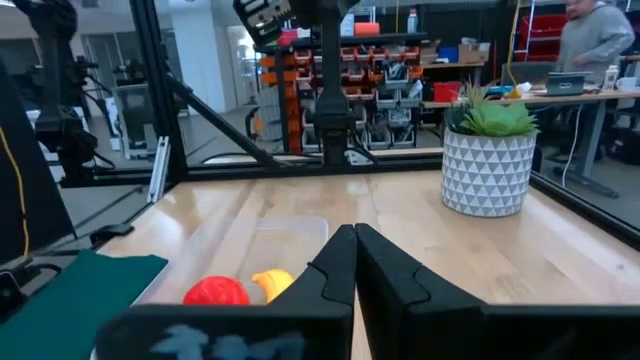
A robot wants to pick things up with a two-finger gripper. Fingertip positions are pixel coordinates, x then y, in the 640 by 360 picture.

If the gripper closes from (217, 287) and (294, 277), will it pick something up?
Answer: No

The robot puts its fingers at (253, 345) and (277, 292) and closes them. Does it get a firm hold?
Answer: No

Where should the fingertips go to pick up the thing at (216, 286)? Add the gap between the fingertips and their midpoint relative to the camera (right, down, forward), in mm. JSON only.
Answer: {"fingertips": [[181, 308], [261, 309]], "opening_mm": 78, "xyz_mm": [-94, 120, 302]}

